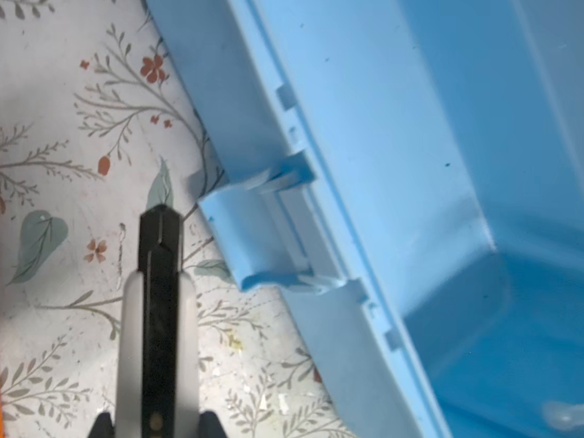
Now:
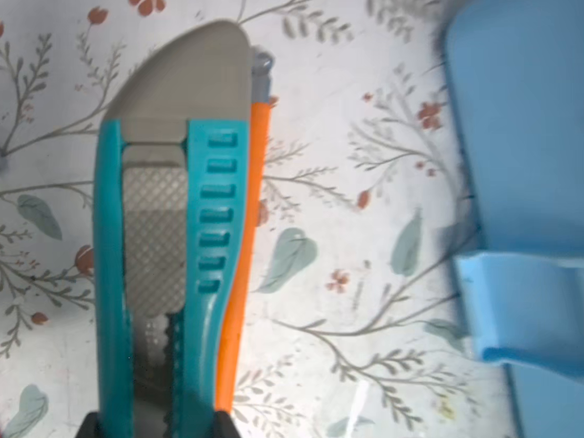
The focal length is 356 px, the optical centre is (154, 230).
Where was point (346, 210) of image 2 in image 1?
[88, 180]
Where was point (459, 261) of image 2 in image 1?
[200, 203]
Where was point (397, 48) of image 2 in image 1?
[105, 9]
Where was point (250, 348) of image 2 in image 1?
[18, 341]
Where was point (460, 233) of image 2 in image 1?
[210, 175]
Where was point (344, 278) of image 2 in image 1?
[101, 246]
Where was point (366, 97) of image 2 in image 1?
[83, 64]
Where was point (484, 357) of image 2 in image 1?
[244, 286]
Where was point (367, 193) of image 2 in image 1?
[107, 158]
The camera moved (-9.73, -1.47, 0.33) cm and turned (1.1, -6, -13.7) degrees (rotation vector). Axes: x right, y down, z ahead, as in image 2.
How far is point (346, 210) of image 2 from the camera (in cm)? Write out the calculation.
Match in image 1: (88, 180)
Lens distortion: small
Without the rotation = (88, 180) rotated by (-1.1, 6, 13.7) degrees = (138, 178)
Shift in x = 138 - 346 = -208 px
Pixels from centre = 138 - 154 = -16 px
Depth = (focal length * move right - pixels from centre * move ahead) / shift = (356 * (-9.73) - (-16) * 0.33) / (-208) = (-3463.88 - (-5.28)) / (-208) = -3458.6 / (-208) = 16.6 cm
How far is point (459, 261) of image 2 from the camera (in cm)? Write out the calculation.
Match in image 1: (200, 203)
Lens distortion: small
Without the rotation = (200, 203) rotated by (-1.1, 6, 13.7) degrees = (243, 226)
Shift in x = 243 - 459 = -216 px
Pixels from centre = 243 - 154 = 89 px
Depth = (focal length * move right - pixels from centre * move ahead) / shift = (356 * (-9.73) - 89 * 0.33) / (-216) = (-3463.88 - 29.37) / (-216) = -3493.25 / (-216) = 16.2 cm
